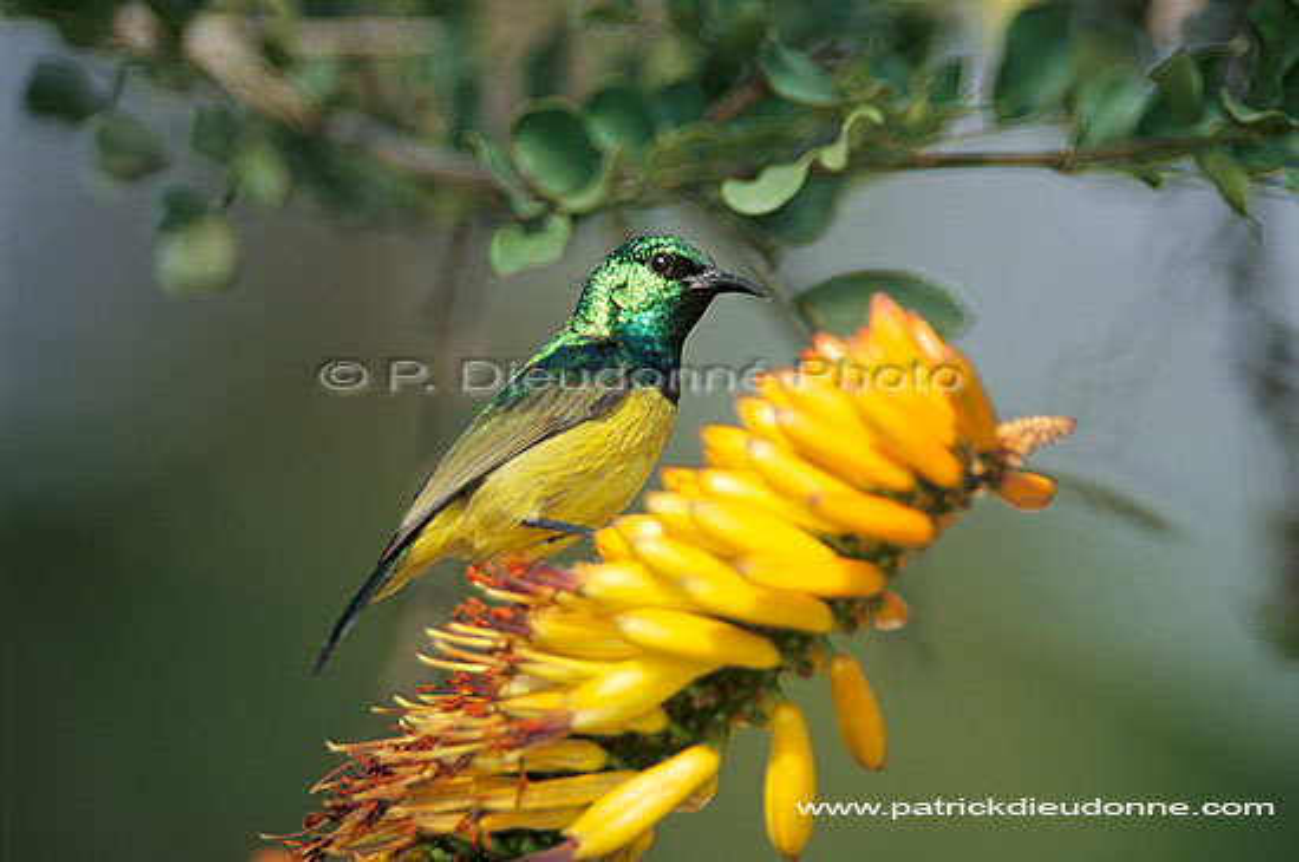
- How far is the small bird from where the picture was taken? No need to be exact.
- approximately 30 cm
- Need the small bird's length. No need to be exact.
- approximately 9 cm
